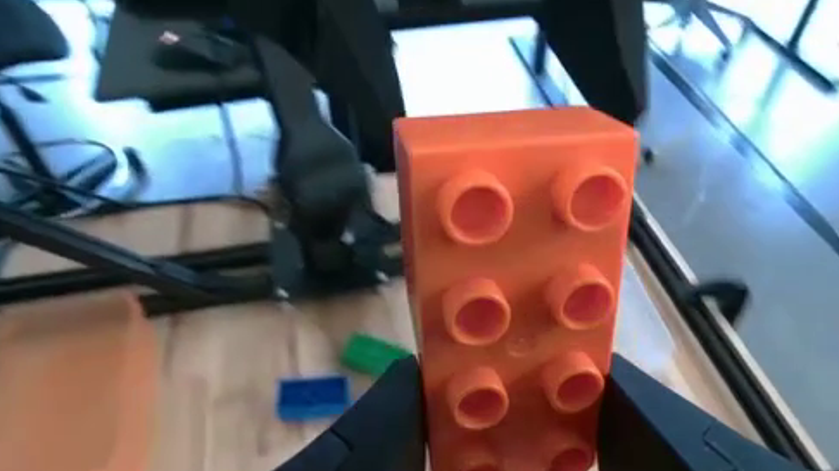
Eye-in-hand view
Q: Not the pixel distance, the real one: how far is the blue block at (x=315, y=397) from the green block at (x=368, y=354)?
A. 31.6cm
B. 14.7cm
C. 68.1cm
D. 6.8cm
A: D
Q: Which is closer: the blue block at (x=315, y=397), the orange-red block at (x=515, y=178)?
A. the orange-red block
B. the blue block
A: A
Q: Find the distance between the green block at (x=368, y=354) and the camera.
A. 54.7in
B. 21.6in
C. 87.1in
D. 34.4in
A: B
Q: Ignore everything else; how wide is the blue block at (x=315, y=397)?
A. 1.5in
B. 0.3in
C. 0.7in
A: A
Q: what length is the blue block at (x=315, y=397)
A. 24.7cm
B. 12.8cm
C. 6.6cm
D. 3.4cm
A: C
